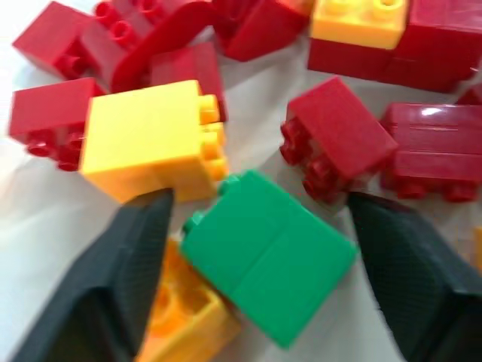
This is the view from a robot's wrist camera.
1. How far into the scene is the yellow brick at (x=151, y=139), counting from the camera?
9cm
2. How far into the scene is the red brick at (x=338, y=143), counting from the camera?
9cm
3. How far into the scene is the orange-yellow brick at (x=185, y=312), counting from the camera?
8cm
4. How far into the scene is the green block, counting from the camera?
8cm
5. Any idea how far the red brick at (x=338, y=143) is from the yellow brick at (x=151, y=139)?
6cm
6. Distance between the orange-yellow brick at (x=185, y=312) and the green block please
3cm
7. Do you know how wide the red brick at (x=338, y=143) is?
3cm
